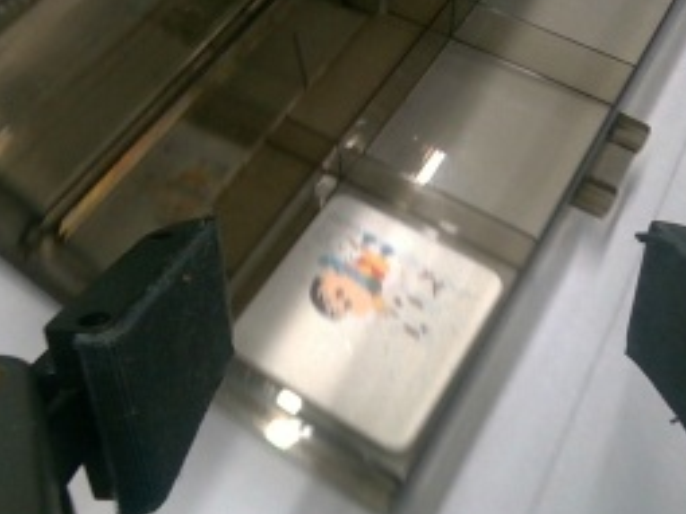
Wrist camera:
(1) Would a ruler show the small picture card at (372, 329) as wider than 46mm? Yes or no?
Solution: Yes
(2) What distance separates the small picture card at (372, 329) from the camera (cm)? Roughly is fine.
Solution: 17cm or so.
